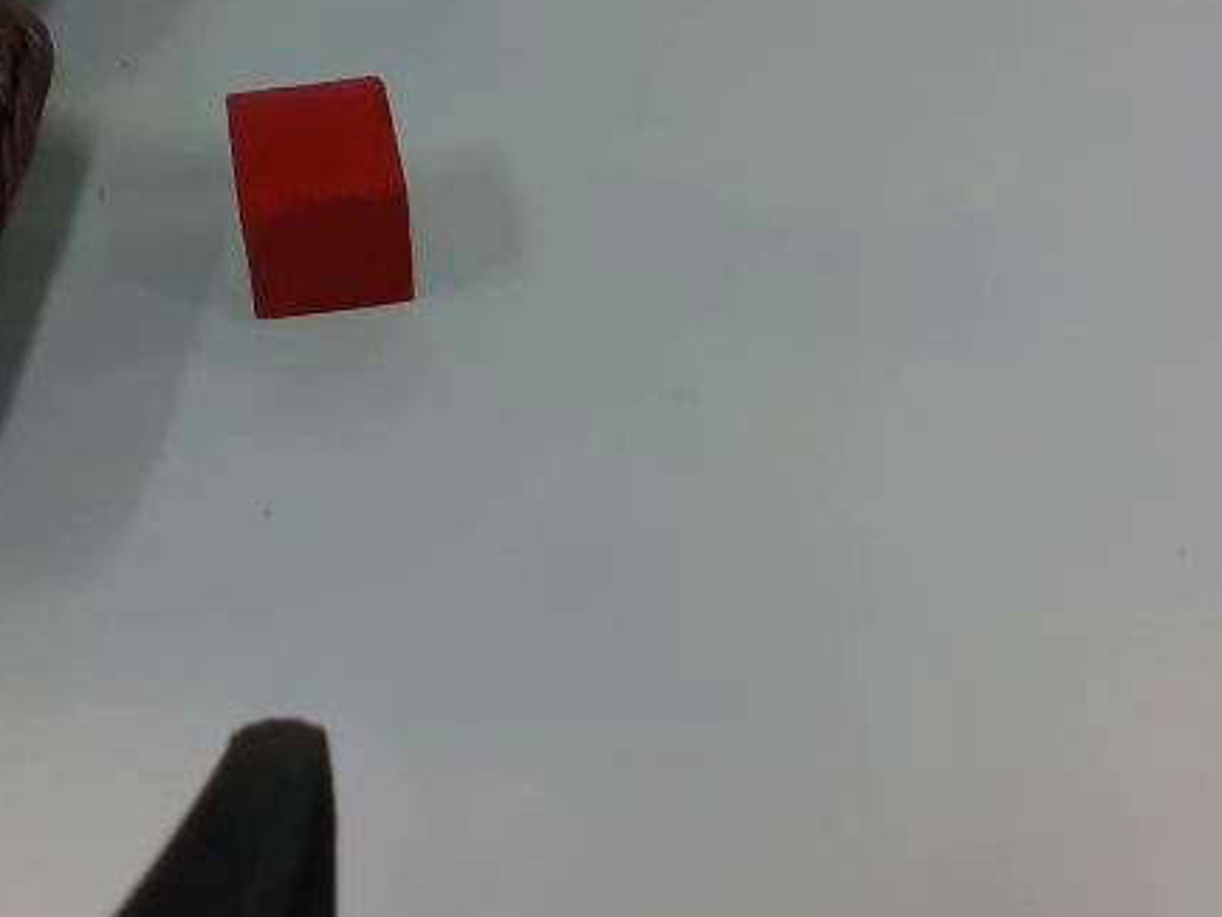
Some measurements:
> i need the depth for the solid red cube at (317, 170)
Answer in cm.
roughly 48.3 centimetres
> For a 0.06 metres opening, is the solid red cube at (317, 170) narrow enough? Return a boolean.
true
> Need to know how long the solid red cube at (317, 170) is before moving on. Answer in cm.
roughly 6.6 centimetres
